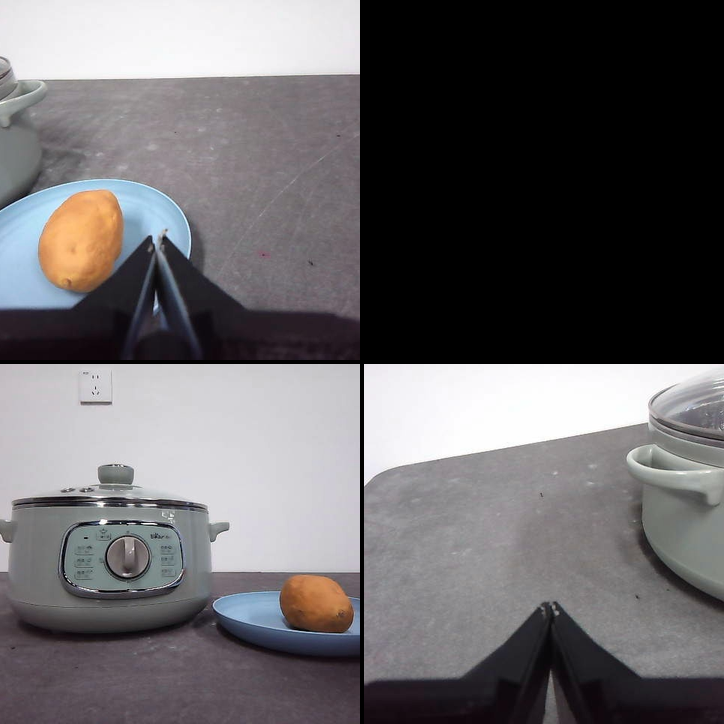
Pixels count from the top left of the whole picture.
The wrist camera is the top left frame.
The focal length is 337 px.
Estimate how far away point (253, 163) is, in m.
0.419
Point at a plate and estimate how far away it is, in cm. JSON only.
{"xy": [1, 254], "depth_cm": 30.8}
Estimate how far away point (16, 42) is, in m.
0.825
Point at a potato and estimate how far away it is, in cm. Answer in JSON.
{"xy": [81, 238], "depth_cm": 24.7}
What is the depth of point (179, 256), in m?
0.109
